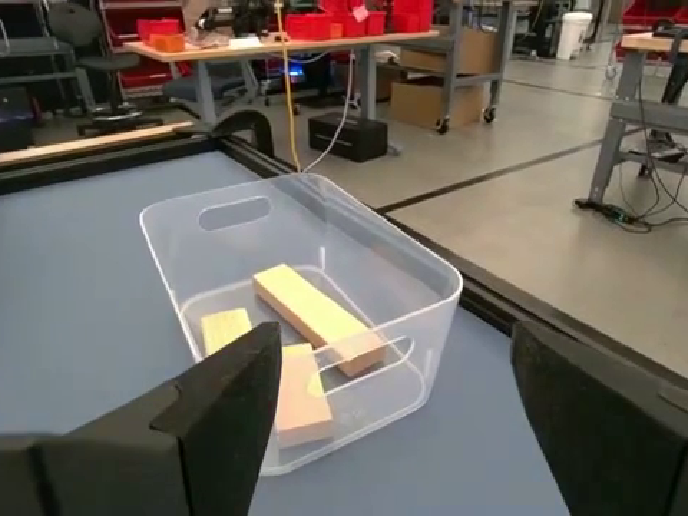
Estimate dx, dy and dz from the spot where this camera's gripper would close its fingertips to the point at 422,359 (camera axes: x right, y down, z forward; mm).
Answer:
(28, 33, 128)

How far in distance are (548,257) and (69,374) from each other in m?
2.06

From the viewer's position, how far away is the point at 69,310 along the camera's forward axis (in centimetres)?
35.4

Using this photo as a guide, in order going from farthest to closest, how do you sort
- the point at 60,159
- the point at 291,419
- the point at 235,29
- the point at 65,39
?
the point at 65,39, the point at 235,29, the point at 60,159, the point at 291,419

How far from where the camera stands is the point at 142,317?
0.35m

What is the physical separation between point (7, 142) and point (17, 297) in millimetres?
3806

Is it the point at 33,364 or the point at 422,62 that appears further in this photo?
the point at 422,62

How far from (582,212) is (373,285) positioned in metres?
2.42

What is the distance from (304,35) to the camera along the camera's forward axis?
8.273ft

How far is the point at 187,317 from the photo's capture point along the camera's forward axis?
34.4 centimetres

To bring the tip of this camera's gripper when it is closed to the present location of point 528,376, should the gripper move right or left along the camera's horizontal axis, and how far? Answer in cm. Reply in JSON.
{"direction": "right", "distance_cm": 2.7}

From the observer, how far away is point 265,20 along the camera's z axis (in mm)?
2498

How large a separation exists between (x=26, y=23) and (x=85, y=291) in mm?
3826

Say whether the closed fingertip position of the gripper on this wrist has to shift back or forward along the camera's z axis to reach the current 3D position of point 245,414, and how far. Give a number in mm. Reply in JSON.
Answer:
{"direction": "back", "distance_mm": 30}

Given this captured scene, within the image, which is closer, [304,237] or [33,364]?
[33,364]

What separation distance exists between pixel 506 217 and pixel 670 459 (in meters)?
2.45

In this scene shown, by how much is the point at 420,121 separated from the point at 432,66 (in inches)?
16.39

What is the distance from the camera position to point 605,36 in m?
5.46

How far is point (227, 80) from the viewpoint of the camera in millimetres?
3078

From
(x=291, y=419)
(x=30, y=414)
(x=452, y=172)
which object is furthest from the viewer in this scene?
(x=452, y=172)

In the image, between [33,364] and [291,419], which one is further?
[33,364]

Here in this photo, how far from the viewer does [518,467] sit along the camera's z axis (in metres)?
0.23

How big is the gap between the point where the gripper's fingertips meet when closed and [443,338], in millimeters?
135

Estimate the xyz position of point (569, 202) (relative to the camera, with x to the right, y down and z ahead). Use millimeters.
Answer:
(1235, -301, 2509)

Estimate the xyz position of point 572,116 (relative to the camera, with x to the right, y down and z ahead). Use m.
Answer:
(1.955, -1.206, 3.917)

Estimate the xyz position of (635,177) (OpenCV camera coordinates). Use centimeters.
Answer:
(176.9, -49.1, 276.7)

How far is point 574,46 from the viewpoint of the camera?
17.081 feet
